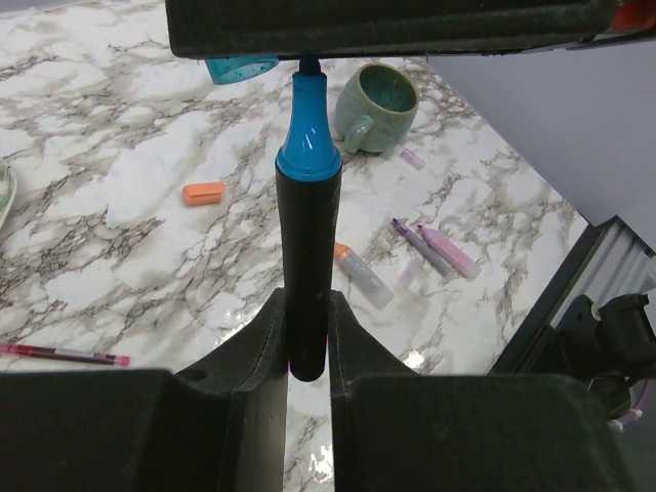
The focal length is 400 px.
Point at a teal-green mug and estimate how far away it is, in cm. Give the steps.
Location: (385, 92)
Endpoints: (342, 93), (407, 130)
Size in pixels = sqrt((407 - 342)^2 + (130 - 93)^2) = 75 px
True size ≈ 9.9 cm
Depth = focal length * true size / size in pixels = 400 * 9.9 / 75 = 52.8 cm
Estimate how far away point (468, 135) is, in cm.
67.6
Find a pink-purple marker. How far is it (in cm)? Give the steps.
Location: (438, 241)
Endpoints: (419, 225), (477, 275)
Size in pixels = sqrt((477 - 419)^2 + (275 - 225)^2) = 77 px
True size ≈ 10.2 cm
Depth = focal length * true size / size in pixels = 400 * 10.2 / 77 = 53.0 cm
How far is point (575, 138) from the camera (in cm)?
67.3
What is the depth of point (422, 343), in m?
0.472
